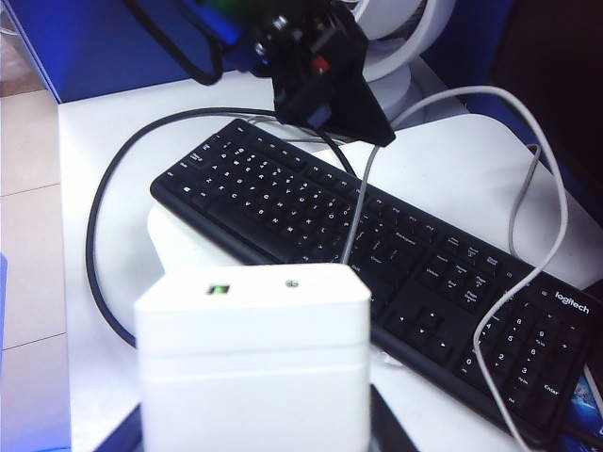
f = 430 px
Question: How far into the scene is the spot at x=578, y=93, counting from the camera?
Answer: It's roughly 30.6 cm from the lens.

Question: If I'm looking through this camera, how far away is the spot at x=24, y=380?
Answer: Its depth is about 122.4 cm.

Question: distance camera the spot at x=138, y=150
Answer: Roughly 58.5 cm from the viewpoint.

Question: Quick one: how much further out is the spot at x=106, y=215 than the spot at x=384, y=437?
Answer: by 43.6 cm

